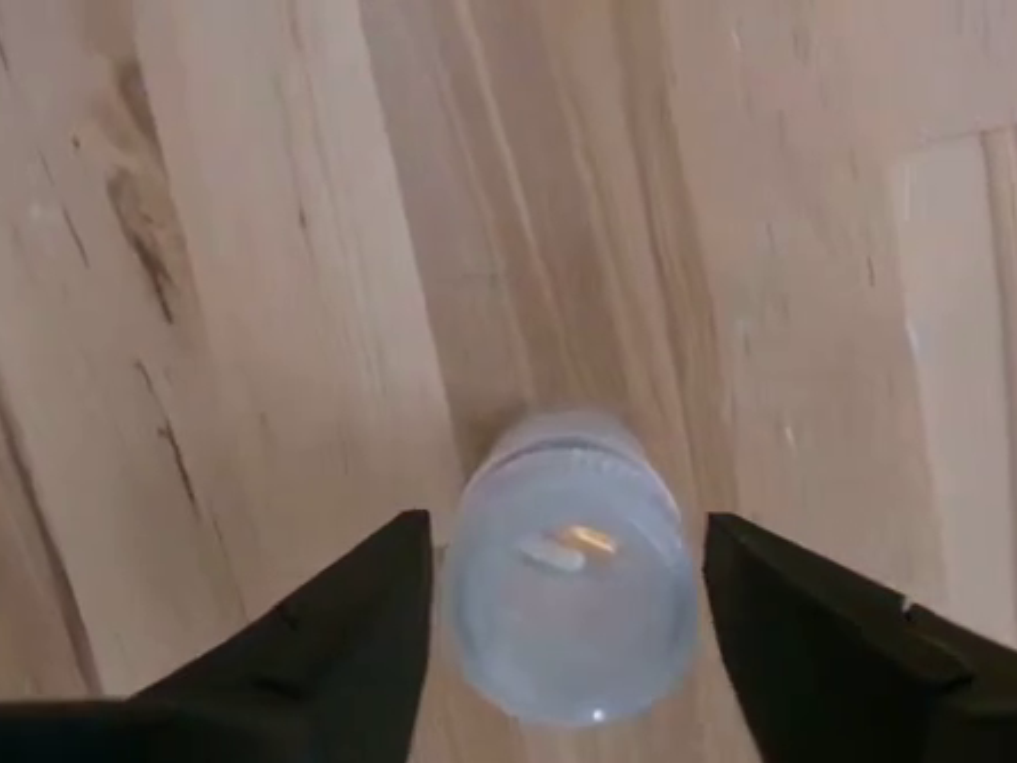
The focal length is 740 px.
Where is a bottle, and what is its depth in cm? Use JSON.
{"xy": [570, 583], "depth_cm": 9.2}
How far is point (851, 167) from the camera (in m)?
0.136
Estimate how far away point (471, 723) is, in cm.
15.5
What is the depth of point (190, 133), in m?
0.146
